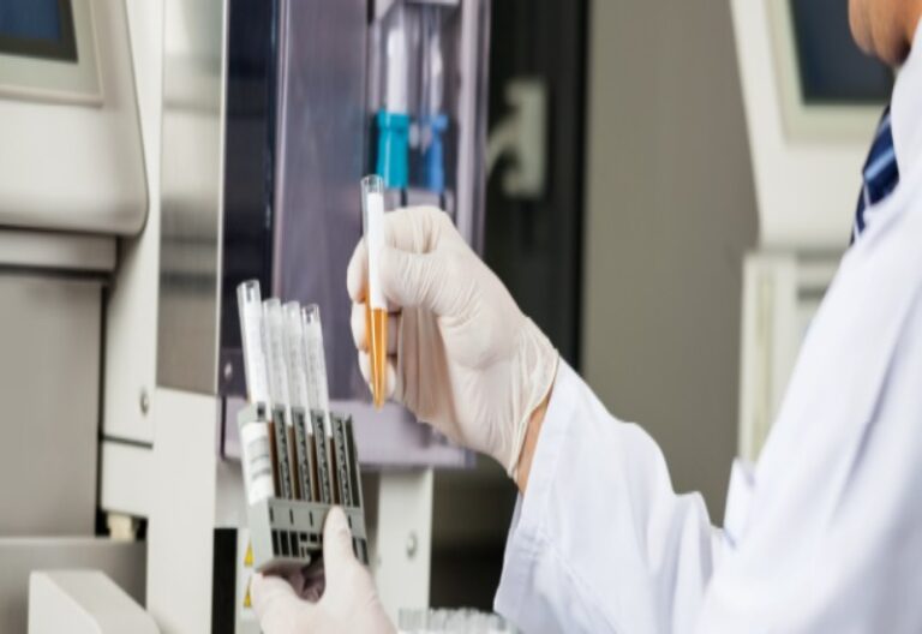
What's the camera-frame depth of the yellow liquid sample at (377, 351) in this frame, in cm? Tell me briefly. 109.6 cm, roughly.
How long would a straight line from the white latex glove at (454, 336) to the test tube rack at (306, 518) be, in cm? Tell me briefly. Around 17.9 cm.
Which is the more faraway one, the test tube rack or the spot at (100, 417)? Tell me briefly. The spot at (100, 417) is deeper.
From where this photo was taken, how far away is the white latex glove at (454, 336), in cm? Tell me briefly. Maybe 117.3 cm.
